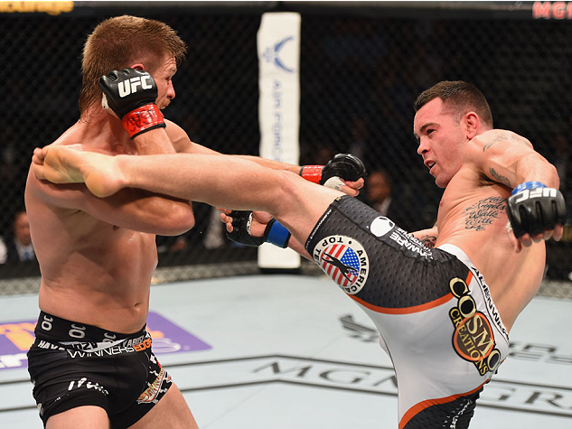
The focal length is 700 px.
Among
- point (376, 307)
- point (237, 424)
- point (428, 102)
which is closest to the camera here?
point (376, 307)

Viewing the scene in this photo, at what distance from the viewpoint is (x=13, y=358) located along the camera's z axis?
12.0 ft

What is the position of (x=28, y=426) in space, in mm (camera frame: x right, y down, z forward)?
(-1050, 866, 2873)

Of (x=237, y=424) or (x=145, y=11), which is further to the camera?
(x=145, y=11)

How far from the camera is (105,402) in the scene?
1.73 metres

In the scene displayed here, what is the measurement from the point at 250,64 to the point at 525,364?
4.09 m

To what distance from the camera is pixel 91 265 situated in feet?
5.87

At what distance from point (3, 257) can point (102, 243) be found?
4060 millimetres

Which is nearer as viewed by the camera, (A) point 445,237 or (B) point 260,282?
(A) point 445,237

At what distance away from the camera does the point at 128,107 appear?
167cm

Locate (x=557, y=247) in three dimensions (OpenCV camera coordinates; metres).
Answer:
(2.17, 0.27, 5.64)

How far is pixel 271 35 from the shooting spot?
5.31m

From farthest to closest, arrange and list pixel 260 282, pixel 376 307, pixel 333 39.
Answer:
1. pixel 333 39
2. pixel 260 282
3. pixel 376 307

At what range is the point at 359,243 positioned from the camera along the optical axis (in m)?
1.70

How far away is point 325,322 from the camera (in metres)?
4.32

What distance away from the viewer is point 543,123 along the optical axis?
6.48 meters

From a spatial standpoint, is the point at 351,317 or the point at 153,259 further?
the point at 351,317

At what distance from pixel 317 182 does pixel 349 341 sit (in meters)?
1.93

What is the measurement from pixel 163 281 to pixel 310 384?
2.24 metres

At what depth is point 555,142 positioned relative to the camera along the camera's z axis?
6196 mm

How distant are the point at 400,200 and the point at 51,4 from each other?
3212 millimetres

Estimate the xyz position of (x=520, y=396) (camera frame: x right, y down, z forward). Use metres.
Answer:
(1.07, 0.83, 3.22)

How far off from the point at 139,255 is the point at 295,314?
2700 mm
